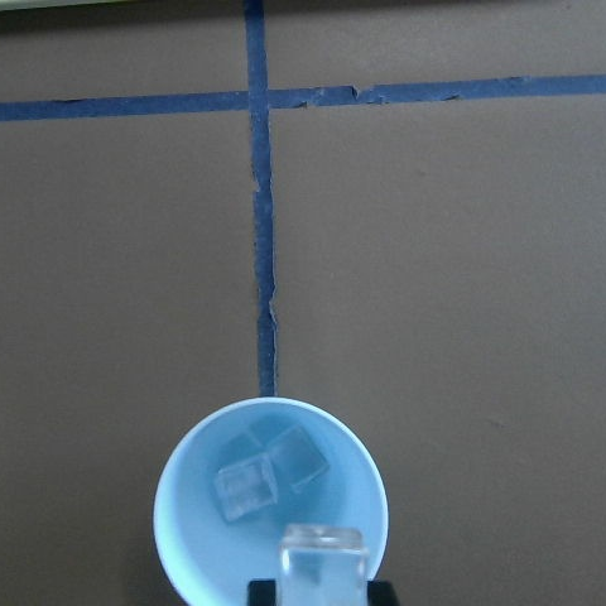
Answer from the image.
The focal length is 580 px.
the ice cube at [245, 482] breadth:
2.6 cm.
